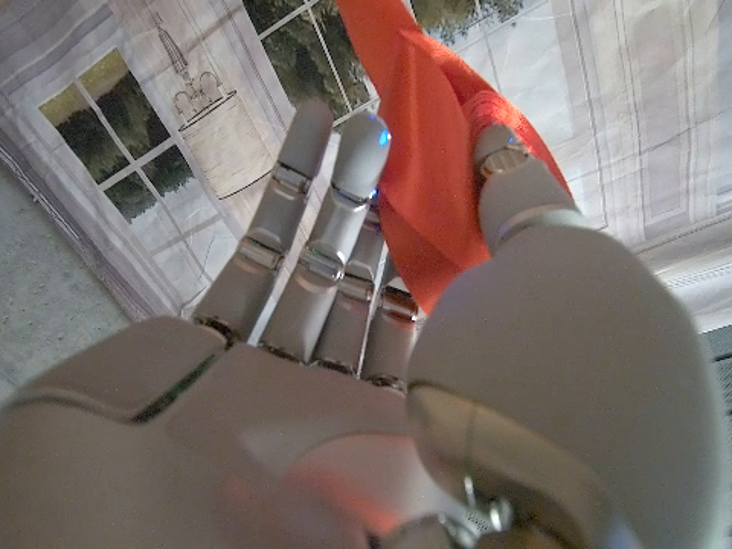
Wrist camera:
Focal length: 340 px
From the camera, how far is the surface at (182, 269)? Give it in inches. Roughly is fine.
25 inches
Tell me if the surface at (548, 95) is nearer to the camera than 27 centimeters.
No
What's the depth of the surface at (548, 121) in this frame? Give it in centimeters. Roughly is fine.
48 centimeters
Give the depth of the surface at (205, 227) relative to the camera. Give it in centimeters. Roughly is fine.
59 centimeters
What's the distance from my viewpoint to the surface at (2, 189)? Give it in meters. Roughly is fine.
0.59 meters
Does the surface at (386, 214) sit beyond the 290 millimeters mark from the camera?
No
